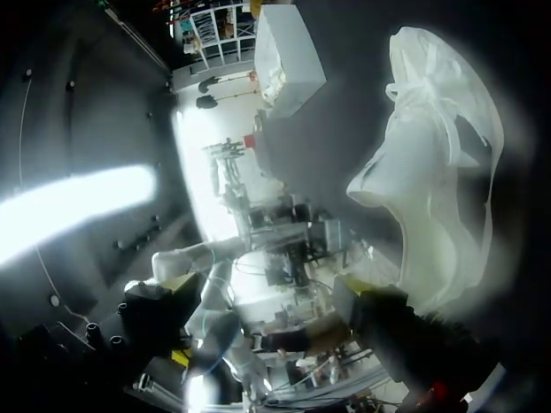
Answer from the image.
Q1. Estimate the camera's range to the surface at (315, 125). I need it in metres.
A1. Around 0.508 metres.

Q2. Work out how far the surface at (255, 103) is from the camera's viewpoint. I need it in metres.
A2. Around 4.207 metres.

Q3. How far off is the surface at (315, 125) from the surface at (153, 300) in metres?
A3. Around 0.556 metres.

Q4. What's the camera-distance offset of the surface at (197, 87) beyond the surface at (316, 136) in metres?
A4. Around 3.390 metres.

